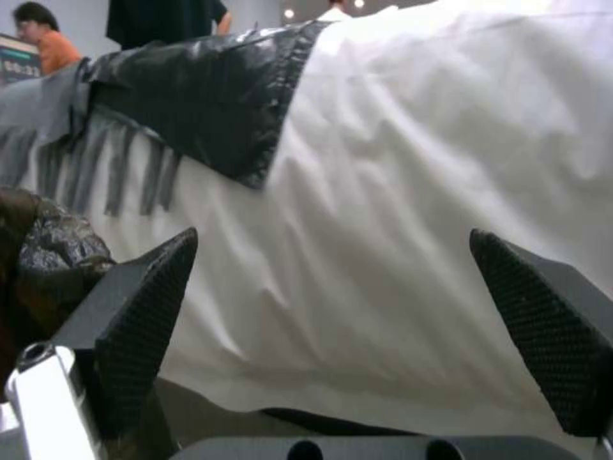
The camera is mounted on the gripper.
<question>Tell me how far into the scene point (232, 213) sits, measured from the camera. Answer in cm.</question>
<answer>32.2</answer>
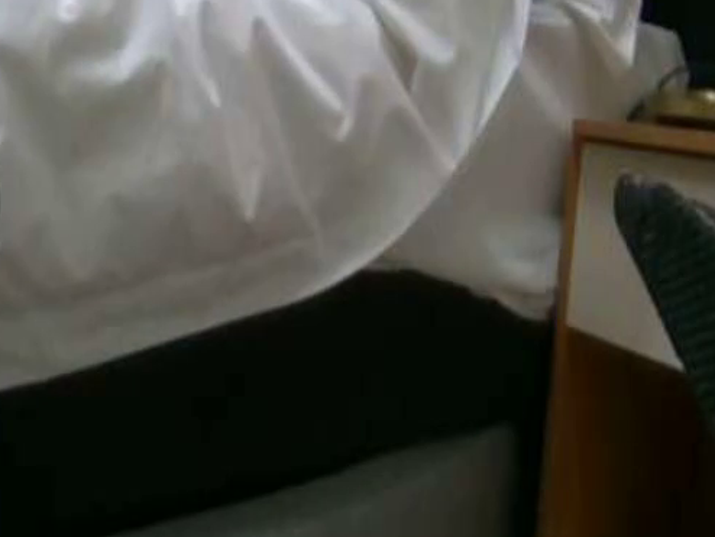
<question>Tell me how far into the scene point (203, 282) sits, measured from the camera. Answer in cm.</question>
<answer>49.3</answer>
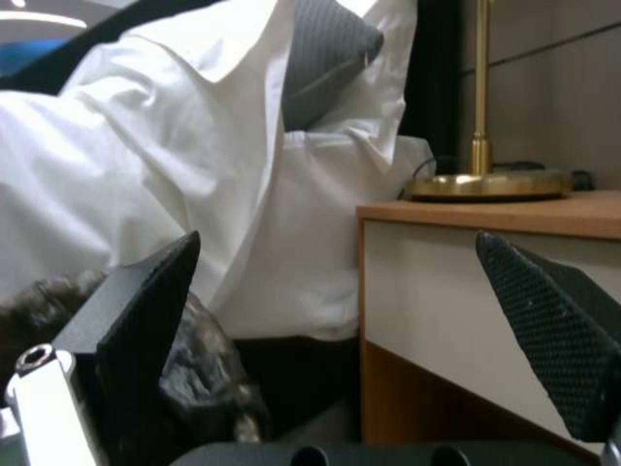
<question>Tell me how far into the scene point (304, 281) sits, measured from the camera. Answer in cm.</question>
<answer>47.8</answer>
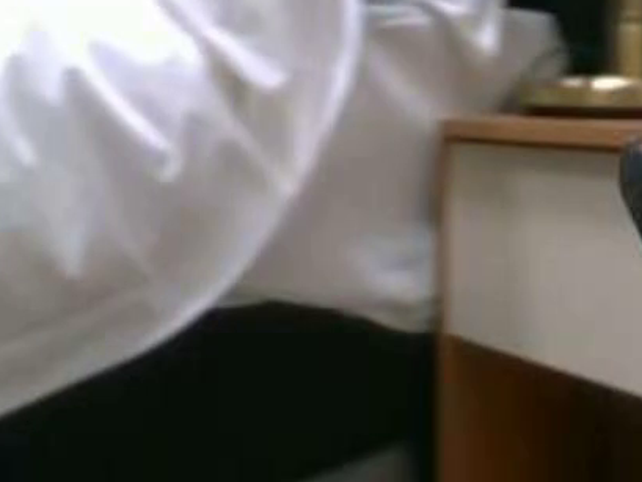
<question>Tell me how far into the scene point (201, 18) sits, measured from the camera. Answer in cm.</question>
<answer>58.3</answer>
